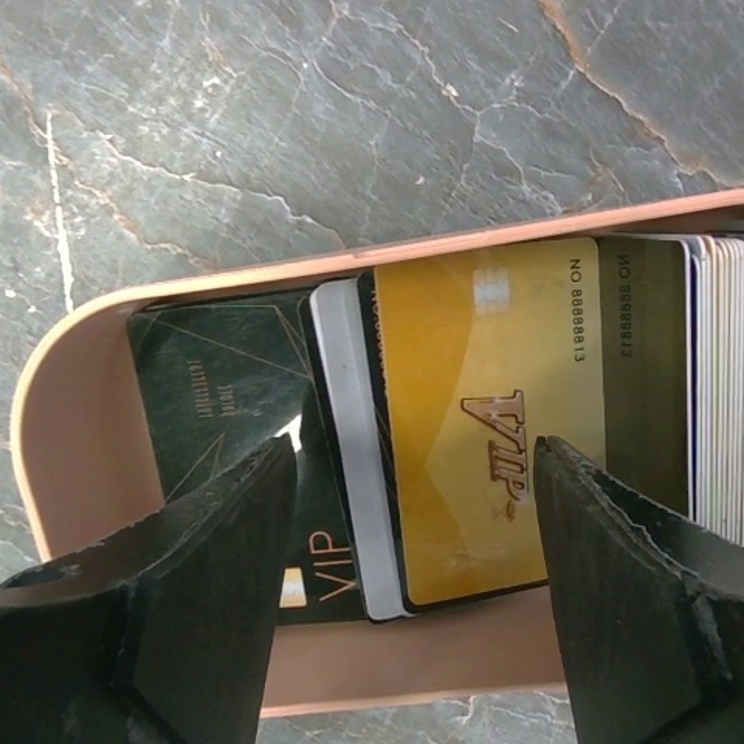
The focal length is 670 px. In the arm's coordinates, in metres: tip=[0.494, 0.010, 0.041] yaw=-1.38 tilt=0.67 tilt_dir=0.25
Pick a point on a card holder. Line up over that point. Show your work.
Card holder: at (470, 650)
Going straight down, the gripper lands at: (414, 441)
Gap right in the picture ≈ 0.014 m
Gap up in the picture ≈ -0.052 m
Picture right, in the arm's axes = (cos(yaw), sin(yaw)) = (cos(-1.38), sin(-1.38)) = (0.190, -0.982)
Picture up, in the arm's axes = (-sin(yaw), cos(yaw)) = (0.982, 0.190)
Move = gap right × picture right + gap up × picture up = 0.014 × (0.190, -0.982) + (-0.052) × (0.982, 0.190) = (-0.048, -0.024) m
New position = tip + move = (0.494, 0.010) + (-0.048, -0.024) = (0.446, -0.014) m
Distance to move = √((-0.048)² + (-0.024)²) = 0.054 m
Already lined up (within 0.02 m)? 0.054 ≥ 0.02, so no
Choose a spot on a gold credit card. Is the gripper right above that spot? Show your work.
Gold credit card: at (489, 313)
Going straight down, the gripper lands at: (414, 441)
Gap right in the picture ≈ 0.017 m
Gap up in the picture ≈ 0.029 m
Picture right, in the arm's axes = (cos(yaw), sin(yaw)) = (cos(-1.38), sin(-1.38)) = (0.190, -0.982)
Picture up, in the arm's axes = (-sin(yaw), cos(yaw)) = (0.982, 0.190)
Move = gap right × picture right + gap up × picture up = 0.017 × (0.190, -0.982) + 0.029 × (0.982, 0.190) = (0.032, -0.011) m
New position = tip + move = (0.494, 0.010) + (0.032, -0.011) = (0.526, -0.001) m
Distance to move = √(0.032² + (-0.011)²) = 0.034 m
Lined up (within 0.02 m)? 0.034 ≥ 0.02, so no
